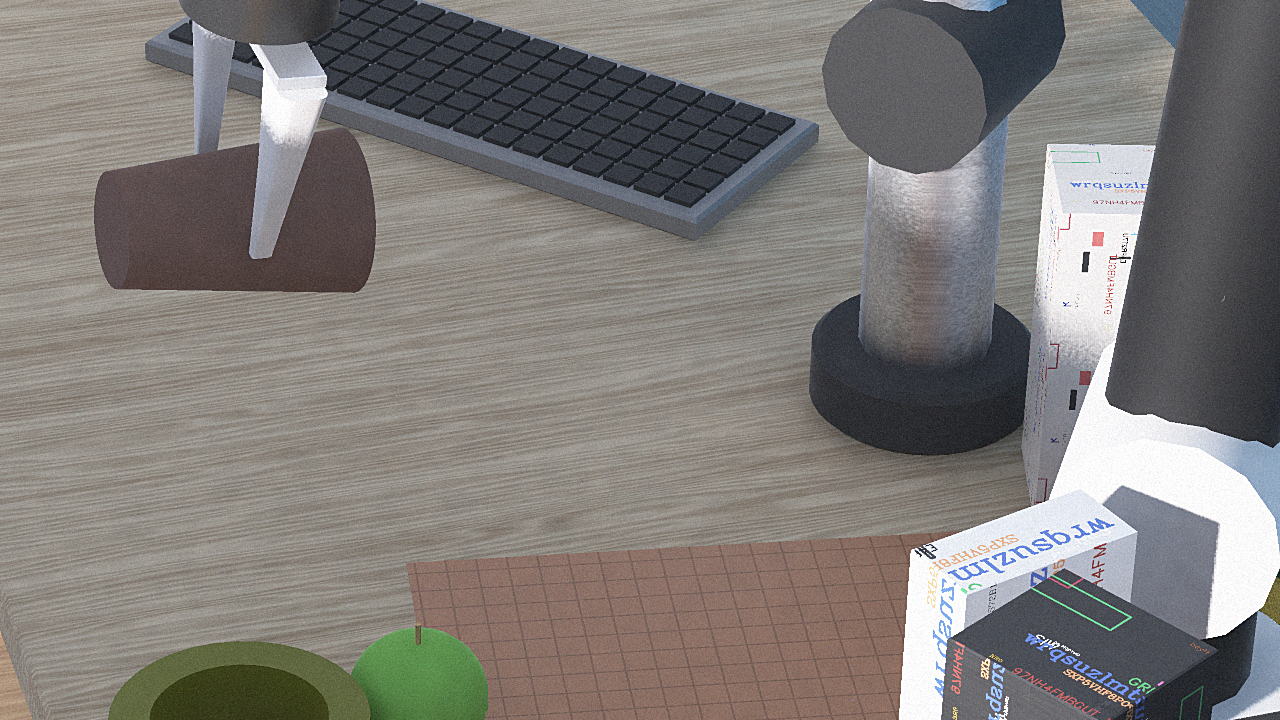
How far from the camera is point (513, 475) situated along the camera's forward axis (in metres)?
2.137

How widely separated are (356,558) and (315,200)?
20.2 cm

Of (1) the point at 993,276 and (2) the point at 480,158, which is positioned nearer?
(1) the point at 993,276

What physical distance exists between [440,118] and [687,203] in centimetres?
15.8

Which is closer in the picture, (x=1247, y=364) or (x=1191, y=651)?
(x=1191, y=651)

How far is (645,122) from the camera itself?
2.406 m

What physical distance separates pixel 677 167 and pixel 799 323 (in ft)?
0.473

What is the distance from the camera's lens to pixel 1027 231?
2.351 meters

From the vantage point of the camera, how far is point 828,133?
7.993ft

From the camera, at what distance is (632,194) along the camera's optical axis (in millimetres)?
2345

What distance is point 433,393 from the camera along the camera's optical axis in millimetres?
2198

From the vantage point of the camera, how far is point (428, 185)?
2375 millimetres

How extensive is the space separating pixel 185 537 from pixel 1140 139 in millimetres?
636

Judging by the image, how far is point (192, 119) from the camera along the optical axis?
2.431 meters

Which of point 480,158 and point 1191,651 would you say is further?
point 480,158

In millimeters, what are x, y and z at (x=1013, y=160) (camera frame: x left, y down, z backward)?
(-203, -108, -2416)

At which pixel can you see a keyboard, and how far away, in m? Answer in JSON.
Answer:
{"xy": [534, 112], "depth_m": 2.413}

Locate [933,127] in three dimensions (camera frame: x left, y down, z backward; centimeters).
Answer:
(-13.6, -10.8, -207.1)
